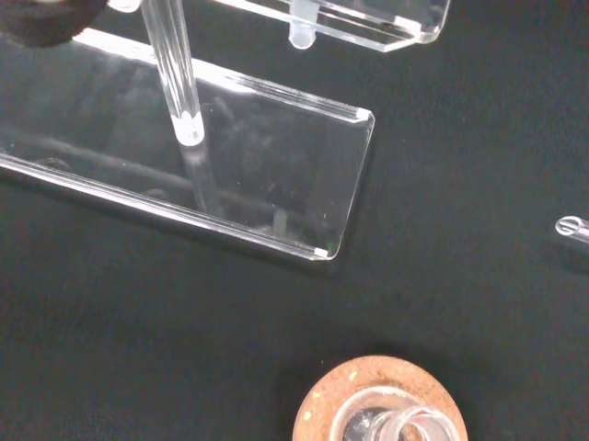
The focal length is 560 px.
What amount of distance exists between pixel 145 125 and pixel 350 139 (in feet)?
0.390

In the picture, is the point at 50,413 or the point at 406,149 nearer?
the point at 50,413

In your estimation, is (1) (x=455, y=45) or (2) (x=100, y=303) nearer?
(2) (x=100, y=303)

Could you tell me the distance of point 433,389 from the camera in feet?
0.856

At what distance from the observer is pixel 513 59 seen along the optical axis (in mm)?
361

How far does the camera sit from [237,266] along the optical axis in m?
0.302

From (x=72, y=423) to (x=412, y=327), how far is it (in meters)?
0.175

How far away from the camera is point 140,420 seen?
273 millimetres

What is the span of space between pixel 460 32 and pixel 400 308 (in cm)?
18.8

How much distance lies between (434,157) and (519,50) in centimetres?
10.0

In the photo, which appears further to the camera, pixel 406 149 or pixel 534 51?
pixel 534 51

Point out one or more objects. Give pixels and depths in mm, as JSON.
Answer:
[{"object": "stem", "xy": [175, 79], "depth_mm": 268}]

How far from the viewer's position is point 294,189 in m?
0.319

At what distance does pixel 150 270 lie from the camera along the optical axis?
0.298m

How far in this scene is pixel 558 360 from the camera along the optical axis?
0.975ft

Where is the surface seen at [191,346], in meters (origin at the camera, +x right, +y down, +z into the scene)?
(-0.053, 0.064, 0.286)

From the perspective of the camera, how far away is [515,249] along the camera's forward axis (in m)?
0.317

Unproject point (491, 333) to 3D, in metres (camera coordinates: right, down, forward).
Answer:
(0.103, 0.059, 0.300)
